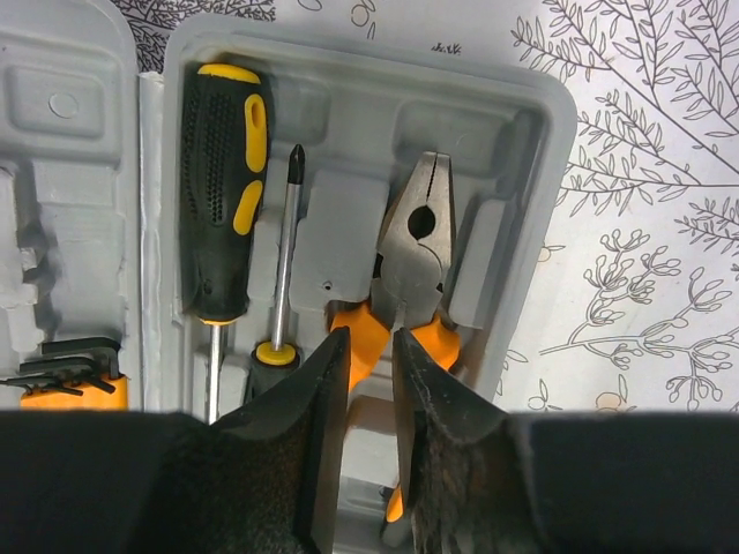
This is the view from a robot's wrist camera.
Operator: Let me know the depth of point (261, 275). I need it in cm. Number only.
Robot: 15.6
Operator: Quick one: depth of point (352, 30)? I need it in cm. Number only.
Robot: 14.4
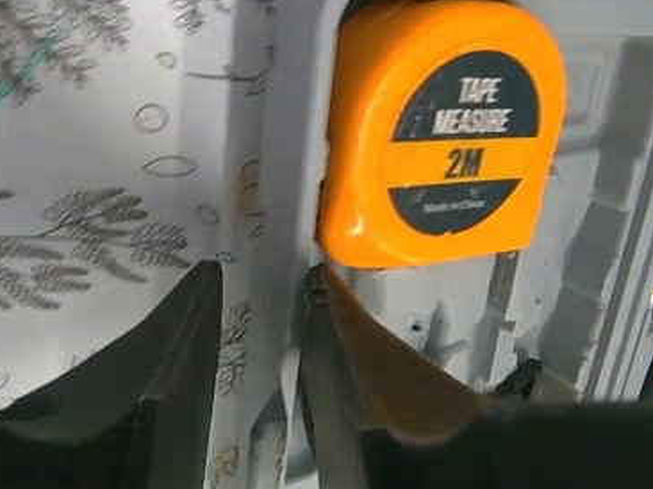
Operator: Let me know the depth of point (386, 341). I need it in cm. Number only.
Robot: 10.1
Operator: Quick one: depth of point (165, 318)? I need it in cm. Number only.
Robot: 10.7
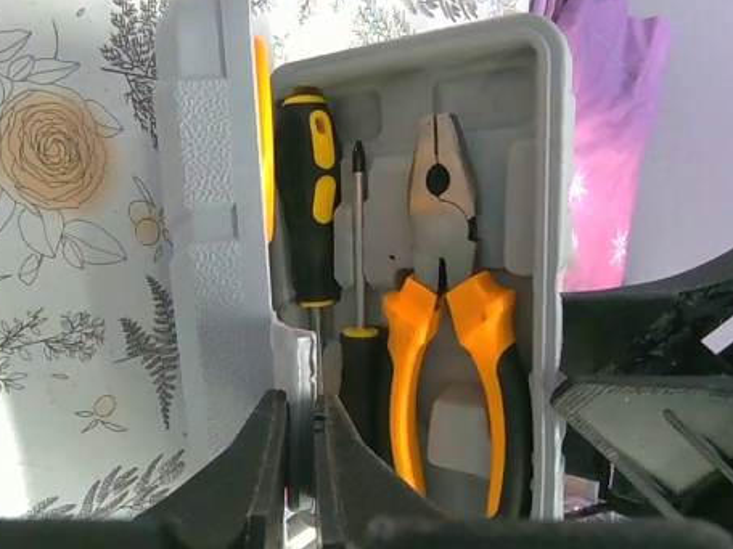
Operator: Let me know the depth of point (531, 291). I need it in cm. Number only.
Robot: 21.5
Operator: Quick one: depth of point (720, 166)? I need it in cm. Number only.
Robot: 66.3
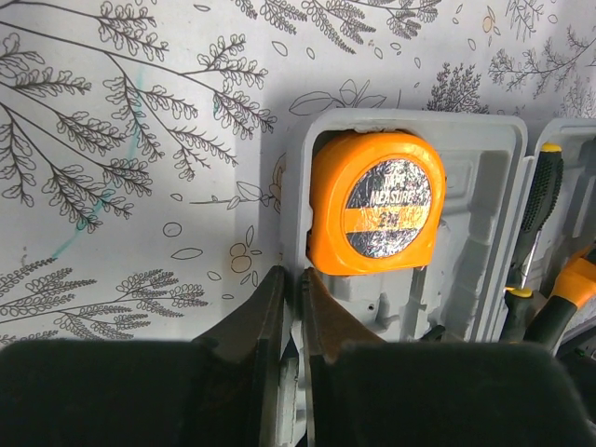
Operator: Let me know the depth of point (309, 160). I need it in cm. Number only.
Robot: 12.2
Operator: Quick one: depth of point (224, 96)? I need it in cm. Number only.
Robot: 12.2
